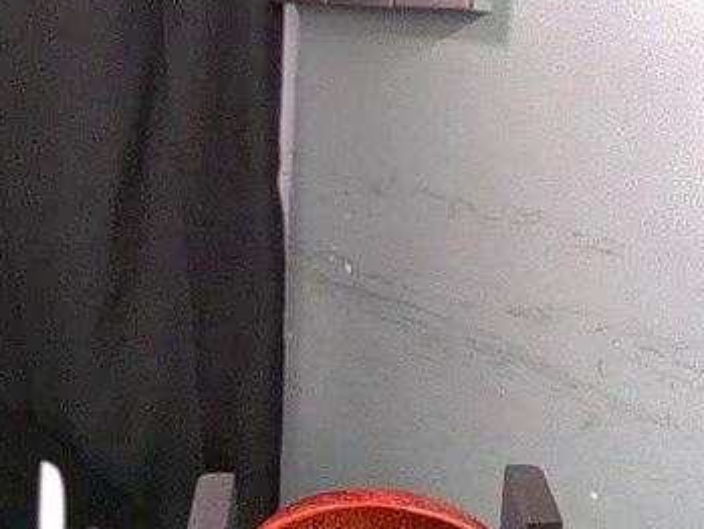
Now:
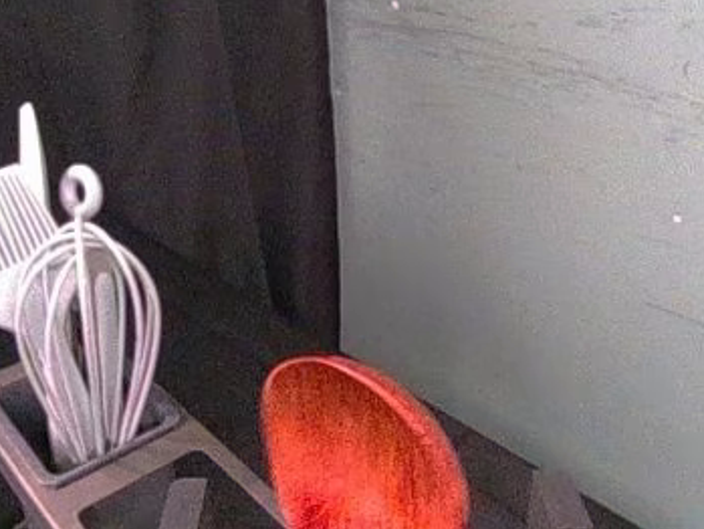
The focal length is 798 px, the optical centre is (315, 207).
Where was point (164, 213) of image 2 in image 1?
[114, 439]
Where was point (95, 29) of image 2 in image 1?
[71, 270]
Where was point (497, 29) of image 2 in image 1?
[438, 304]
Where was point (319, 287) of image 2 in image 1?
[258, 518]
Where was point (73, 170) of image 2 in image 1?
out of view
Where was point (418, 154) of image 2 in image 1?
[361, 402]
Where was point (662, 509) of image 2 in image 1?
out of view
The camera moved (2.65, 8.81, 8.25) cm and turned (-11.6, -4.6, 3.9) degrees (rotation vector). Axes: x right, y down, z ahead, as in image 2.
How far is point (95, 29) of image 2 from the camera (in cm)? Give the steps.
Match in image 1: (71, 270)
Lens distortion: small
Without the rotation = (71, 270) rotated by (11.6, 4.6, -3.9) degrees = (138, 122)
Disparity in y = 122 − 29 = 93 px
Pixels from centre = 122 − 207 = -85 px
Depth = (focal length × move down − pixels from centre × move ahead) / disparity = (798 × 8.81 − (-85) × 8.25) / 93 = (7030.38 − (-701.25)) / 93 = 7731.63 / 93 = 83.1 cm
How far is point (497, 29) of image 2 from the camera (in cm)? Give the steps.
Match in image 1: (438, 304)
Lens distortion: small
Without the rotation = (438, 304) rotated by (11.6, 4.6, -3.9) degrees = (505, 131)
Disparity in y = 131 − 29 = 102 px
Pixels from centre = 131 − 207 = -76 px
Depth = (focal length × move down − pixels from centre × move ahead) / disparity = (798 × 8.81 − (-76) × 8.25) / 102 = (7030.38 − (-627)) / 102 = 7657.38 / 102 = 75.1 cm
